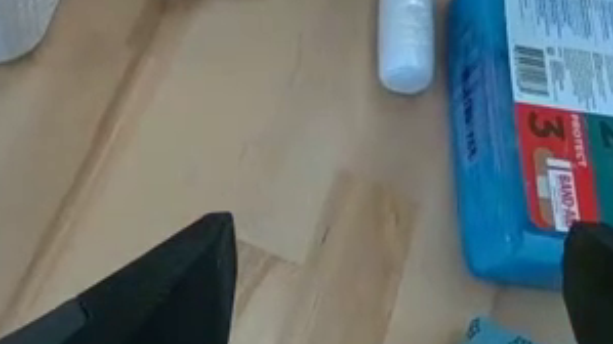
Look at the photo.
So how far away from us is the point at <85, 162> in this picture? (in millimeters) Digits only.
279
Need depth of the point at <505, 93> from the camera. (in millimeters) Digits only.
291
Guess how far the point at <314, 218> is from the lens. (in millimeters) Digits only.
294
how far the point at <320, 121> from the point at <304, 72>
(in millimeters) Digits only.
26
